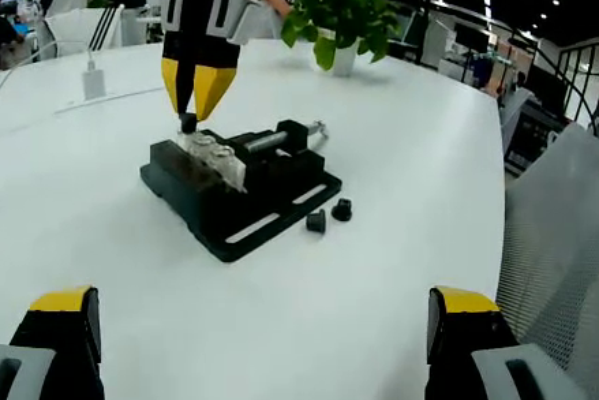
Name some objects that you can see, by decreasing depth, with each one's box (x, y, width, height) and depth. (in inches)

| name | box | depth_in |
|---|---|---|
| computer monitor | [456, 23, 32, 30] | 137.0 |
| black bench vise | [141, 120, 200, 142] | 9.7 |

